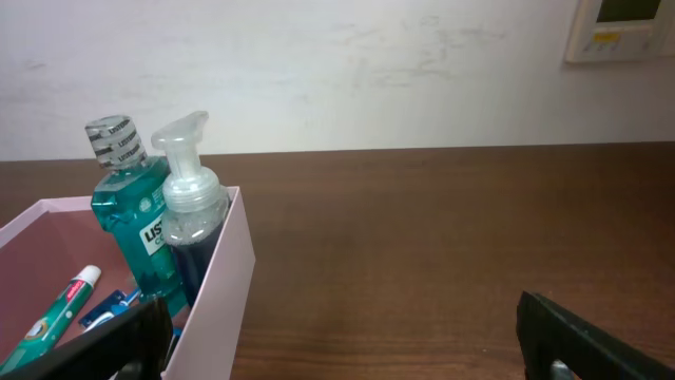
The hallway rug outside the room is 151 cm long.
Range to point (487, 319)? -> About 11.5 inches from the camera.
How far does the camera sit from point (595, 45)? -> Looks like 20.1 inches.
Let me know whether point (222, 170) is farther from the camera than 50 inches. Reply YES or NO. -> NO
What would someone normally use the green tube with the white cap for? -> Brushing teeth
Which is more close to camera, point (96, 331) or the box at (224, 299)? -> Point (96, 331) is nearer the lens.
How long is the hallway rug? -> 151 cm
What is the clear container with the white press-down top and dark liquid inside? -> It is a pump dispenser bottle.
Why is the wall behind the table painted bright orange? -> It isn't orange; the wall is white.
